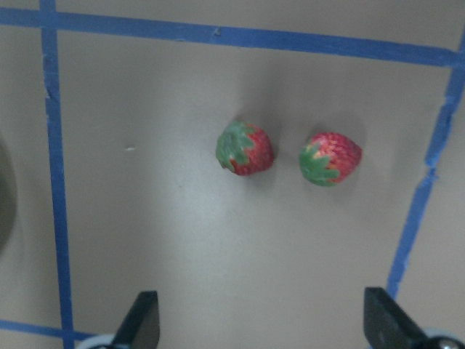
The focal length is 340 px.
The up/down offset of the strawberry at x=244, y=150 from the tool axis, in the tool frame, is 2.7 in up.
The lateral move that lines the hand up with the strawberry at x=244, y=150 is 0.3 in to the left.
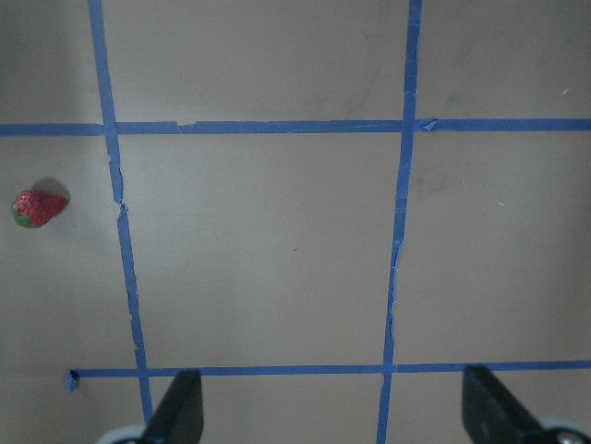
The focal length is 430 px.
The up/down offset of the strawberry from the tool axis, in the tool frame, is 2.0 in up.
The lateral move that lines the hand up with the strawberry is 8.8 in to the left.
